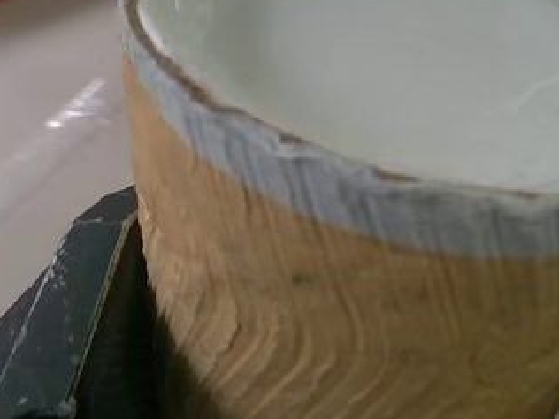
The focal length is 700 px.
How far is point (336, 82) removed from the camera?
64 mm

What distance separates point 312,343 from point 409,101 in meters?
0.02

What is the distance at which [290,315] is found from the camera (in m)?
0.06

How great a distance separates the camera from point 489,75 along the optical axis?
67 millimetres

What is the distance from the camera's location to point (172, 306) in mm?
65

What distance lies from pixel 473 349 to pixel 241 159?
0.02m

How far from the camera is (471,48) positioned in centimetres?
6.8

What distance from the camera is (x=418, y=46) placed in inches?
2.68

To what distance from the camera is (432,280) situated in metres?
0.05

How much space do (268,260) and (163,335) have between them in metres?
0.02

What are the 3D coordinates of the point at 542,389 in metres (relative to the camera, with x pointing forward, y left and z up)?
(0.065, -0.024, -0.017)

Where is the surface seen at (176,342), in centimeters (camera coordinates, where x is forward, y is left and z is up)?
(6.7, 1.0, -1.2)

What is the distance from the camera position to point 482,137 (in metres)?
0.06

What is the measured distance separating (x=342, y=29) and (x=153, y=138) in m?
0.02

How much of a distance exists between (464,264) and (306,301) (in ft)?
0.04

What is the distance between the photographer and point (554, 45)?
69 millimetres

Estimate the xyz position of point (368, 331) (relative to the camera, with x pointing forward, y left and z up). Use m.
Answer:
(0.055, -0.007, -0.009)

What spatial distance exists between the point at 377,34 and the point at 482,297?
0.095ft
